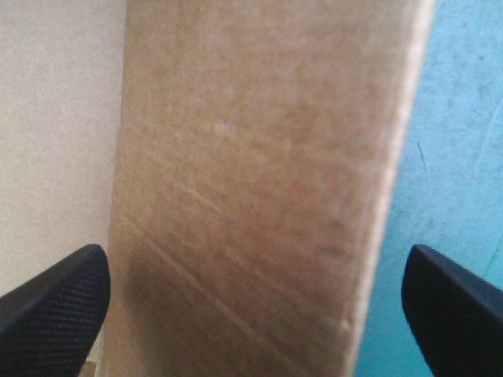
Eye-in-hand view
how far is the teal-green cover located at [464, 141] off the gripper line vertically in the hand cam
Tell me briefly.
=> Should be 2.8cm up.
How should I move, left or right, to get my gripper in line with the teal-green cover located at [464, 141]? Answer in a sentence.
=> It's right for the teal-green cover located at [464, 141].
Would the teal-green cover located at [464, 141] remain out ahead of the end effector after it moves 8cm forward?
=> No.
